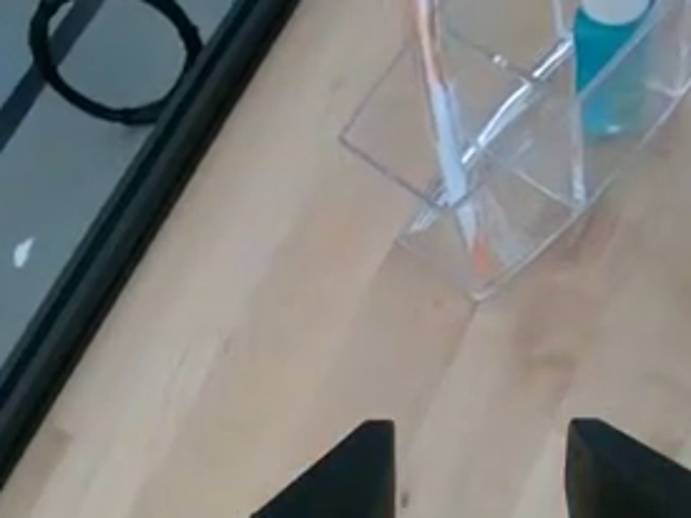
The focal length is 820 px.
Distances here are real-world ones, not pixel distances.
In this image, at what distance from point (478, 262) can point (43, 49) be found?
51.28 inches

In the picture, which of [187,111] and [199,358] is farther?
[187,111]

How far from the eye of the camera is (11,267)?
1.52 m

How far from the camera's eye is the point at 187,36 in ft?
4.84

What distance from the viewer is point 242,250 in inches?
14.66

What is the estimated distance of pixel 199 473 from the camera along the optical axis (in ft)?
1.09

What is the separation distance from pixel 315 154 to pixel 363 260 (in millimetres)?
61

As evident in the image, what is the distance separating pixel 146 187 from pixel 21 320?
3.916ft

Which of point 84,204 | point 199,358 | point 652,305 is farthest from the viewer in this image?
point 84,204

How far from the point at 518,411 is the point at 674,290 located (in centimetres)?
7.6

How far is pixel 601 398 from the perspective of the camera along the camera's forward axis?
297mm

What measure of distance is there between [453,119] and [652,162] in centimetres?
9.3

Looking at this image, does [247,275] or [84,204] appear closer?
[247,275]

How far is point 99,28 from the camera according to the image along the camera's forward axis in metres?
1.69

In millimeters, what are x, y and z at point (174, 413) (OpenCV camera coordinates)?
(-72, 66, 347)

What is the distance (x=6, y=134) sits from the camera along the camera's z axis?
1.66 metres

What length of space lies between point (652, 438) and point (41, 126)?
1563mm

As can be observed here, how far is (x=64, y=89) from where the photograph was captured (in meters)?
1.50

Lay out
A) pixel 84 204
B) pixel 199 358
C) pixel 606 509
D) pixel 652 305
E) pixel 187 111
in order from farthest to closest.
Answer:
pixel 84 204 → pixel 187 111 → pixel 199 358 → pixel 652 305 → pixel 606 509

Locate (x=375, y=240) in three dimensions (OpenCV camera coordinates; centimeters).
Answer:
(1.4, -0.8, 35.5)

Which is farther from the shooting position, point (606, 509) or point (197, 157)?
point (197, 157)

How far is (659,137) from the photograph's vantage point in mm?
336

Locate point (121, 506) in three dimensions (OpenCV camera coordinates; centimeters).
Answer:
(-9.1, 10.2, 33.6)
